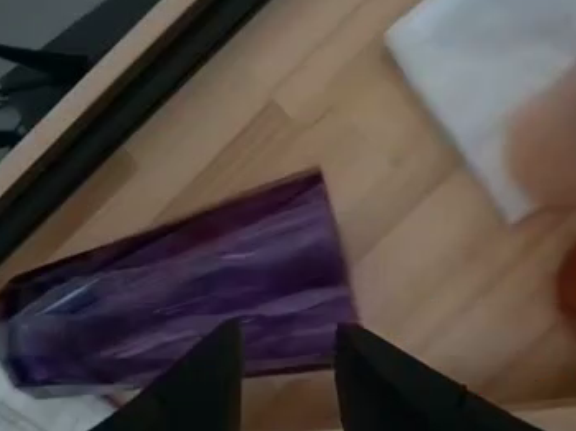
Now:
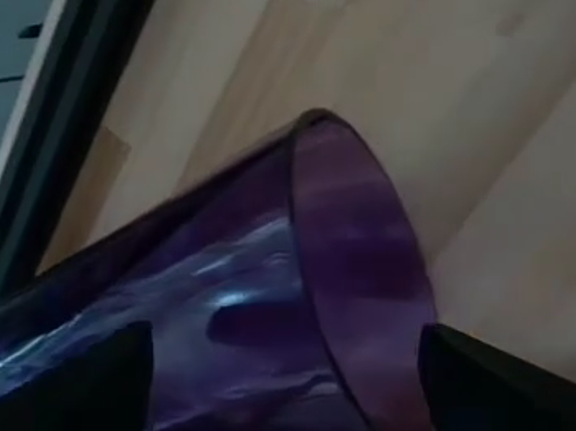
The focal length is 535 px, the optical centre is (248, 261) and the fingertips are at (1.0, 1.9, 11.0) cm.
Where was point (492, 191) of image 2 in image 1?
[372, 251]
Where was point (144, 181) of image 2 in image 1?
[142, 195]
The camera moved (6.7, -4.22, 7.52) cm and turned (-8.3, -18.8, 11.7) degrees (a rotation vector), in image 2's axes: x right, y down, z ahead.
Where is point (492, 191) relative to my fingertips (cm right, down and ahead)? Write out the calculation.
In image 1: (372, 251)
Lens distortion: small
Corrected for the turn = (372, 251) rotated by (8.3, 18.8, -11.7) degrees = (569, 116)
Shift in x = 569 - 492 = 77 px
Pixels from centre = 569 - 248 = 321 px
Depth = (focal length * move right - pixels from centre * move ahead) / shift = (535 * 6.7 - 321 * 7.52) / 77 = (3584.5 - 2413.92) / 77 = 1170.58 / 77 = 15.2 cm
Right of the camera = (x - centre x) * depth / focal length = (492 - 248) * 15.2 / 535 = 6.9 cm
Down from the camera = (y - centre y) * depth / focal length = (191 - 261) * 15.2 / 535 = -2.0 cm
Offset = (right, down, depth) - fingertips = (6.9, -2.0, 15.2) - (1.0, 1.9, 11.0) = (5.9, -3.9, 4.2) cm
Between the fingers? no
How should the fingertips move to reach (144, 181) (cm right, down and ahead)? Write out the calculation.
In image 1: (142, 195)
Lens distortion: small
Corrected for the turn = (142, 195) rotated by (8.3, 18.8, -11.7) degrees = (298, 121)
Shift in x = 298 - 144 = 154 px
Pixels from centre = 298 - 248 = 50 px
Depth = (focal length * move right - pixels from centre * move ahead) / shift = (535 * 6.7 - 50 * 7.52) / 154 = (3584.5 - 376) / 154 = 3208.5 / 154 = 20.8 cm
Right of the camera = (x - centre x) * depth / focal length = (144 - 248) * 20.8 / 535 = -4.0 cm
Down from the camera = (y - centre y) * depth / focal length = (181 - 261) * 20.8 / 535 = -3.1 cm
Offset = (right, down, depth) - fingertips = (-4.0, -3.1, 20.8) - (1.0, 1.9, 11.0) = (-5.0, -5.0, 9.8) cm
Between the fingers? no
